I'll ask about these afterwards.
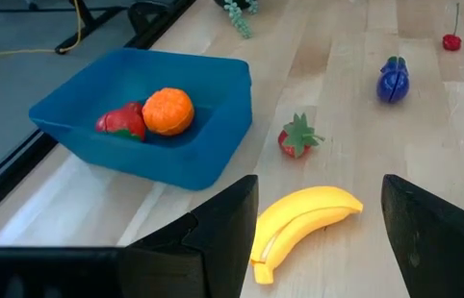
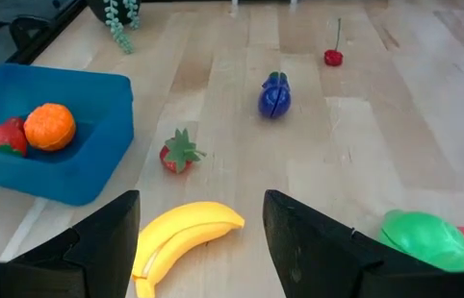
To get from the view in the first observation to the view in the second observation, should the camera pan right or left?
right

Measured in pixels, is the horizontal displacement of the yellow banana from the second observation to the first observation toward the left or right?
right

